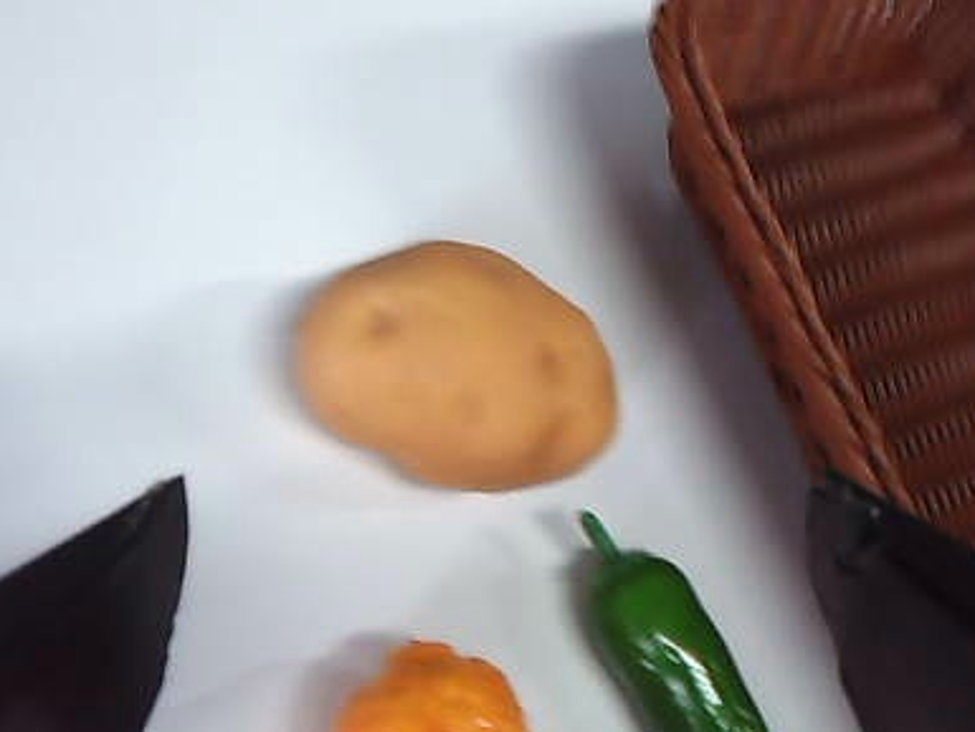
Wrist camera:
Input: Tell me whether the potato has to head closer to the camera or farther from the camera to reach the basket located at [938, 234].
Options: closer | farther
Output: farther
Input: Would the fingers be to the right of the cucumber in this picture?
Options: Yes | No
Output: No
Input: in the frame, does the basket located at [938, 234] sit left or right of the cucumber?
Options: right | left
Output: right
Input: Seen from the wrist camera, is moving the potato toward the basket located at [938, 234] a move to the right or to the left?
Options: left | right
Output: right
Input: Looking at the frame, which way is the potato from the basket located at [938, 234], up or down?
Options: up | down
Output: down
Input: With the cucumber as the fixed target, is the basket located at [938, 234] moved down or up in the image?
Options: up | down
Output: down
